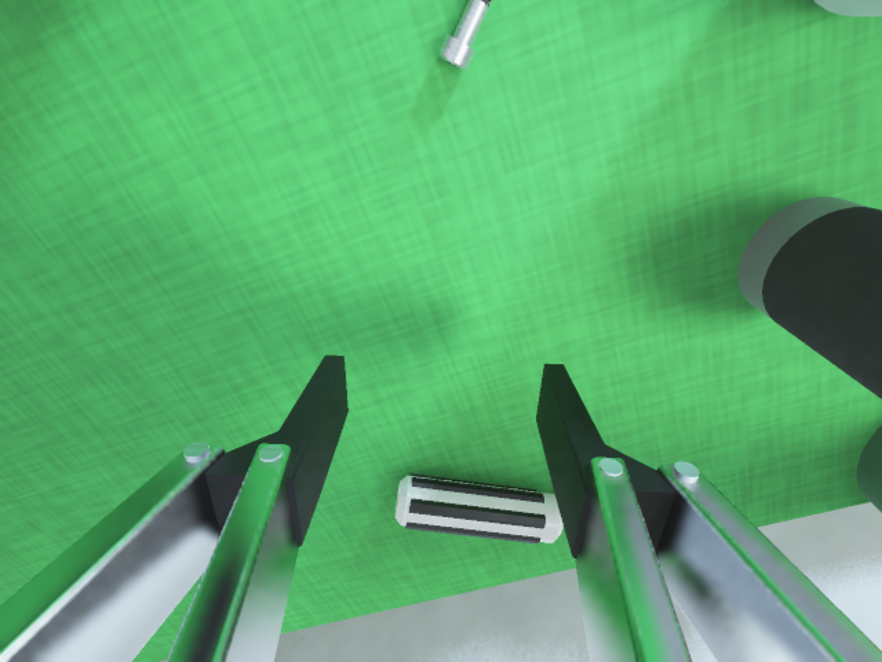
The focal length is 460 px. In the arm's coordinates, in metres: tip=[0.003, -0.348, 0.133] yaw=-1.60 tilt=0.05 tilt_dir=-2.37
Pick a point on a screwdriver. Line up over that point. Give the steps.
Screwdriver: pixel (477, 509)
Going straight down, the gripper lands at: (441, 317)
Error right in the image ≈ 0.018 m
Error up in the image ≈ -0.084 m
Image right, in the arm's axes = (cos(yaw), sin(yaw)) = (cos(-1.60), sin(-1.60)) = (-0.029, -1.000)
Image up, in the arm's axes = (-sin(yaw), cos(yaw)) = (1.000, -0.029)
Move = error right × image right + error up × image up = 0.018 × (-0.029, -1.000) + (-0.084) × (1.000, -0.029) = (-0.085, -0.016) m
Goal = tip + move = (0.003, -0.348) + (-0.085, -0.016) = (-0.082, -0.364) m
Distance to move = √((-0.085)² + (-0.016)²) = 0.086 m
Lined up already (within 0.02 m)? 0.086 ≥ 0.02, so no
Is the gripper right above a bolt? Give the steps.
Bolt: pixel (465, 35)
Going straight down, the gripper lands at: (441, 317)
Error right in the image ≈ 0.004 m
Error up in the image ≈ 0.092 m
Image right, in the arm's axes = (cos(yaw), sin(yaw)) = (cos(-1.60), sin(-1.60)) = (-0.029, -1.000)
Image up, in the arm's axes = (-sin(yaw), cos(yaw)) = (1.000, -0.029)
Move = error right × image right + error up × image up = 0.004 × (-0.029, -1.000) + 0.092 × (1.000, -0.029) = (0.092, -0.007) m
Goal = tip + move = (0.003, -0.348) + (0.092, -0.007) = (0.095, -0.355) m
Distance to move = √(0.092² + (-0.007)²) = 0.092 m
Lined up (within 0.02 m)? 0.092 ≥ 0.02, so no
